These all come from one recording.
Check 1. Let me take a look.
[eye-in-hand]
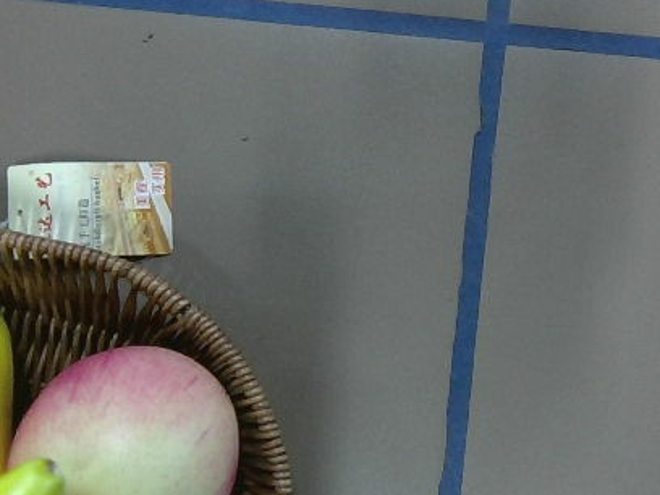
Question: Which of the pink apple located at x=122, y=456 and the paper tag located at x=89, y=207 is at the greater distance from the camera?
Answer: paper tag

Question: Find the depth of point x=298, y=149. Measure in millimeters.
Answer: 348

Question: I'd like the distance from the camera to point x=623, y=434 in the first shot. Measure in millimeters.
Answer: 331

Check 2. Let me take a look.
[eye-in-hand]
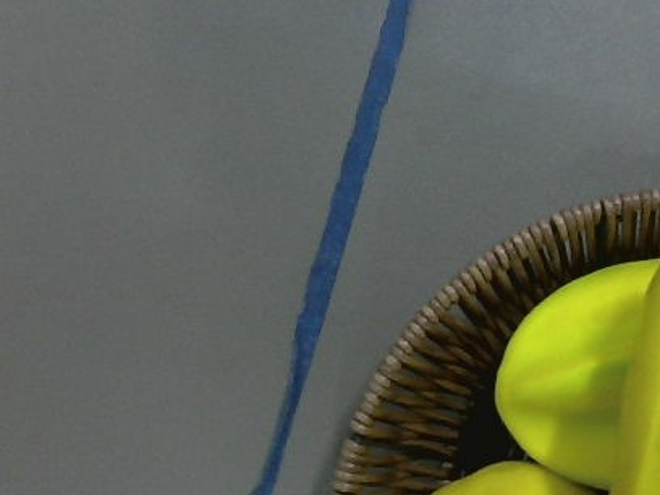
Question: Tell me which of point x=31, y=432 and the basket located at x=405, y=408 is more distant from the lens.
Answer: point x=31, y=432

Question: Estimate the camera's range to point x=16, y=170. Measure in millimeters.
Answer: 296

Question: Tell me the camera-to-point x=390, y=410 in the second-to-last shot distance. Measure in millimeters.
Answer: 340

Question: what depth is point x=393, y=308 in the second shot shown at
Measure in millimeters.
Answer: 281

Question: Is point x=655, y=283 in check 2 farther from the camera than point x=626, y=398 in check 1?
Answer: no

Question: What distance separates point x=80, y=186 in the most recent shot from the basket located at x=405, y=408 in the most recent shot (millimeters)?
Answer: 150

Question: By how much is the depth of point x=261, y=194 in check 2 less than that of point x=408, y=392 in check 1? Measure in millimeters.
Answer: 51

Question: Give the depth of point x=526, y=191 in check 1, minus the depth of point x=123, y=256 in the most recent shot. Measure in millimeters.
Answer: 47

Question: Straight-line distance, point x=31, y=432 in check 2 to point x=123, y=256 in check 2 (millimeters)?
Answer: 75

